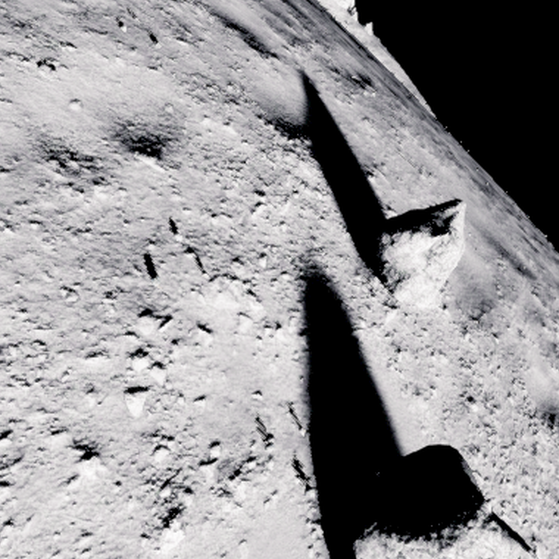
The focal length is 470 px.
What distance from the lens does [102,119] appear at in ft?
6.72

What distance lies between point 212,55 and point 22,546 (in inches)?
111

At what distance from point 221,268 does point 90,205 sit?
2.05ft

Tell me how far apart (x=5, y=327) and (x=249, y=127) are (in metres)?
1.87

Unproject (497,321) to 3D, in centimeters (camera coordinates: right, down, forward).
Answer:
(192, 35, 417)

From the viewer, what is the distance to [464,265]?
13.9 feet

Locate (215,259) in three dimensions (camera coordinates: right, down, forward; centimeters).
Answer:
(-29, -10, 216)

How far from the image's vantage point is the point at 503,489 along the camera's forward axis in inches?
118

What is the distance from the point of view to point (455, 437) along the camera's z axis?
9.40ft

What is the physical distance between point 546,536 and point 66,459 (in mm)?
3012

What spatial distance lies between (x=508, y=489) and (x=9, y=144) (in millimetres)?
3273

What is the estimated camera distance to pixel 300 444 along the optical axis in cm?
206

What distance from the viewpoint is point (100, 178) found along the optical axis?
6.31 feet

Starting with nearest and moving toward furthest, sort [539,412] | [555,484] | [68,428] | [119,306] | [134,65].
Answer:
[68,428] → [119,306] → [134,65] → [555,484] → [539,412]

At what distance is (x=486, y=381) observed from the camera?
137 inches

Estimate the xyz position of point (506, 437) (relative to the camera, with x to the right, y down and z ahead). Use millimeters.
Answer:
(1552, 1063, 3311)

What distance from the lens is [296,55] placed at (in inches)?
168

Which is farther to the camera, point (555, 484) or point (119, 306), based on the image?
point (555, 484)

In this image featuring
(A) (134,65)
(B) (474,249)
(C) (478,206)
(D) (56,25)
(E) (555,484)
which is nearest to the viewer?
(D) (56,25)

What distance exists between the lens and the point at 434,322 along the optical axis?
334 centimetres

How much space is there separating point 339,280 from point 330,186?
776 mm

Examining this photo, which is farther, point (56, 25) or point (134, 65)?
point (134, 65)

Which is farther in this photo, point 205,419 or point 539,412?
point 539,412
